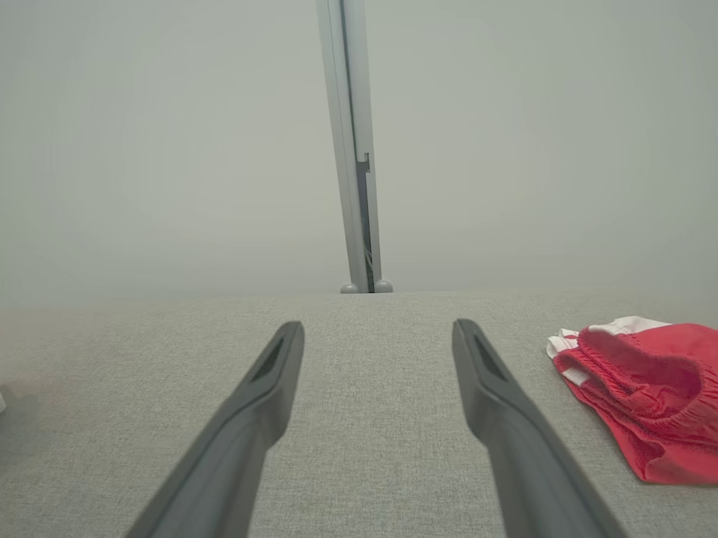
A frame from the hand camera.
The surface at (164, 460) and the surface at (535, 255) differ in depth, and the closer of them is the surface at (164, 460).
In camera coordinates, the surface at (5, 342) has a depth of 45.3 cm.
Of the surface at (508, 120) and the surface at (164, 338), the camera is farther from the surface at (508, 120).
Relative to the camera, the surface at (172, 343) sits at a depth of 40.5 cm.
